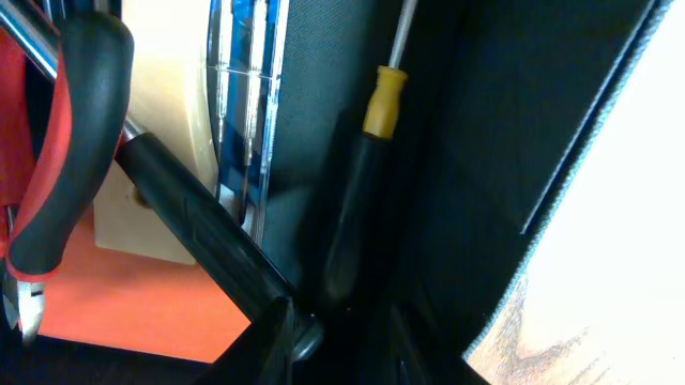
end effector to the screwdriver at column 344, row 236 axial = 38 mm
